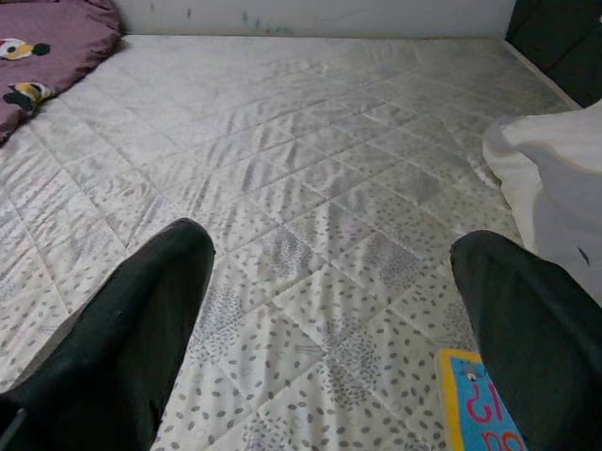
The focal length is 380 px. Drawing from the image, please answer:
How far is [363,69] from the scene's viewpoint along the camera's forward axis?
103.9 cm

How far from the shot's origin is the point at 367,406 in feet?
1.233

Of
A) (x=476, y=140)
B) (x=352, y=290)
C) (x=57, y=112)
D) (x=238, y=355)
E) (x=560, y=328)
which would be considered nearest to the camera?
(x=560, y=328)

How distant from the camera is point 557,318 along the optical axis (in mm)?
66

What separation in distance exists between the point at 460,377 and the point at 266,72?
2.878 feet

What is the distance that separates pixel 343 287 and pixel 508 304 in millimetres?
413

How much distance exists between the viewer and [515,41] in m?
1.128

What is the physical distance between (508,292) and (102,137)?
84.9 centimetres

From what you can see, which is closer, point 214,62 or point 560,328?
point 560,328

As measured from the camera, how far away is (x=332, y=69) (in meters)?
1.046

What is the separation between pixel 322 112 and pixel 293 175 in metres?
0.252

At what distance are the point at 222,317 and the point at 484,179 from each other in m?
0.498

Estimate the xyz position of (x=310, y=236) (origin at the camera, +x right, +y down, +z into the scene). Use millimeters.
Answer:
(13, 20, 557)

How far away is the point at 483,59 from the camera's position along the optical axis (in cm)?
108.5

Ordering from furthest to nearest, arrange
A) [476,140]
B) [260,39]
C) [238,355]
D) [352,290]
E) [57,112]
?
[260,39]
[57,112]
[476,140]
[352,290]
[238,355]

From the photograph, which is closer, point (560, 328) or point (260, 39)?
point (560, 328)

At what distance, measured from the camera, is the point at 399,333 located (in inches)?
17.27

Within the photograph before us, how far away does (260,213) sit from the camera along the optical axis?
593 mm

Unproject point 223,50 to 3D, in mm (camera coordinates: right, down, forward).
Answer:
(-237, -520, 1158)

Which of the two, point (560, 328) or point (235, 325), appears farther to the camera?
point (235, 325)

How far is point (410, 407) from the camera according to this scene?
1.233 feet

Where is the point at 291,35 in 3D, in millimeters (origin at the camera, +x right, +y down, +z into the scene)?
(-35, -619, 1268)

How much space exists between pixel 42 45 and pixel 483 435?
1345 mm
